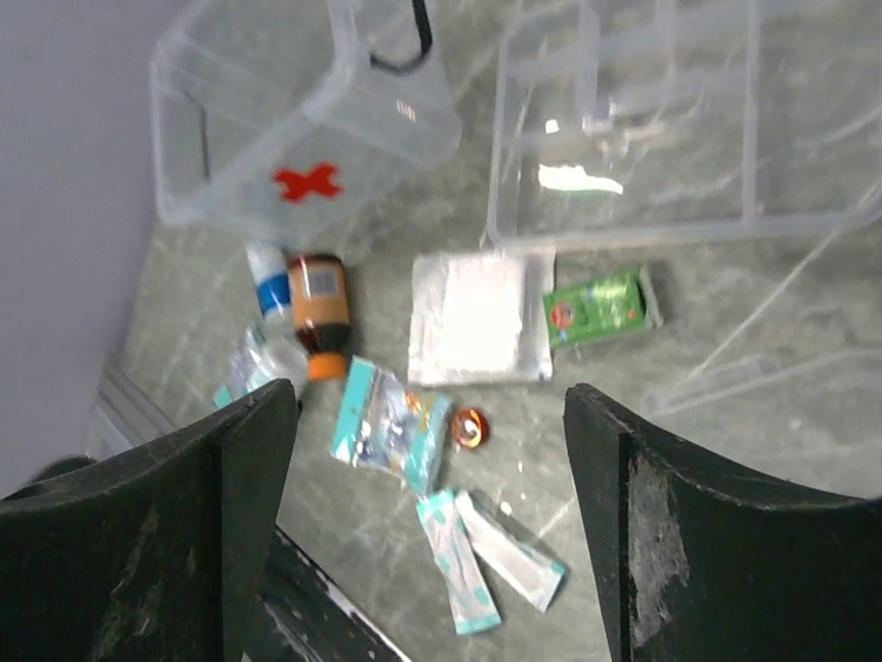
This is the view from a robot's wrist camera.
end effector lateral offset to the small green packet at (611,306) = Right 9 centimeters.
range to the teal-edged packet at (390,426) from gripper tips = 26 centimeters.
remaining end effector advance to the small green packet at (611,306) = 11 centimeters.
